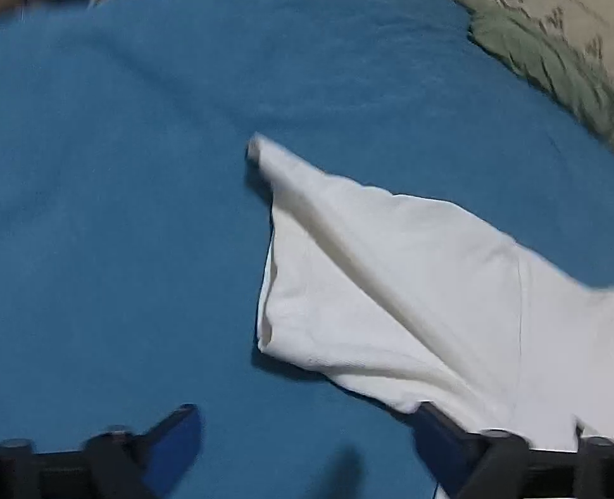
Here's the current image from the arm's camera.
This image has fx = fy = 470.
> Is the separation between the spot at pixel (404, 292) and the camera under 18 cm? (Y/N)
N
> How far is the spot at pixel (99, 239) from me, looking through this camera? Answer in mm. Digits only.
202
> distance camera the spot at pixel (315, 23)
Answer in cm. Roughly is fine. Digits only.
55
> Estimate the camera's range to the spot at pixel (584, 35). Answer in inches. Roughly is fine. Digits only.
47
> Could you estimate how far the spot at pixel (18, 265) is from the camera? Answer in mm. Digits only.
173
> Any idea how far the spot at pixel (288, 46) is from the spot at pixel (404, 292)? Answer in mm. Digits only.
320
